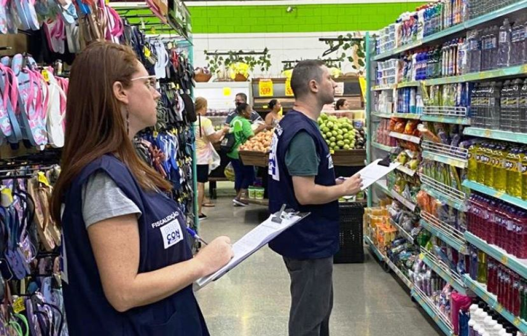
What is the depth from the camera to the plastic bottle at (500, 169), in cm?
308.6
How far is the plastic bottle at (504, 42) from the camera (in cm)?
304.7
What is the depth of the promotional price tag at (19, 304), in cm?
212.5
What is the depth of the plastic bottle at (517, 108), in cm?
296.3
